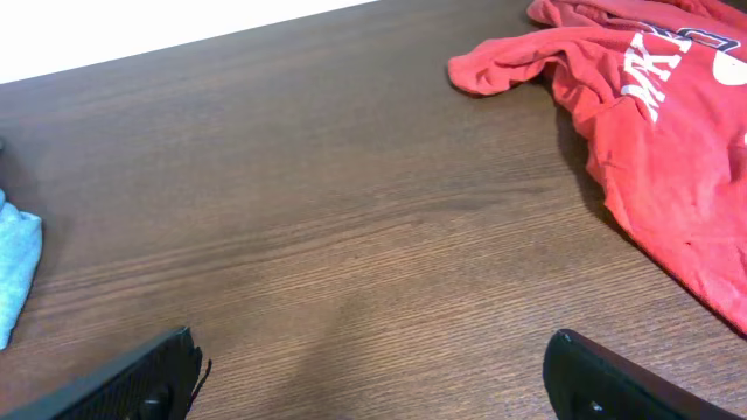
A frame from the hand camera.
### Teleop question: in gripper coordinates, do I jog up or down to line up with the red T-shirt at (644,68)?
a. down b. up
b

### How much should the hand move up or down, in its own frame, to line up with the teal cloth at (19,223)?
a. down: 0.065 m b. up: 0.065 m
a

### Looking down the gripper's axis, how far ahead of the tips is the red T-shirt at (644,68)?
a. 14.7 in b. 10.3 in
b

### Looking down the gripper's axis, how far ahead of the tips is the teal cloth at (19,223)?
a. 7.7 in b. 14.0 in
a

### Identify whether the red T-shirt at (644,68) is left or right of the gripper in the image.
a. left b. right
b

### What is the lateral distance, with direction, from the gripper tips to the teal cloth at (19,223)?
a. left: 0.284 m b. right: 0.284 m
a

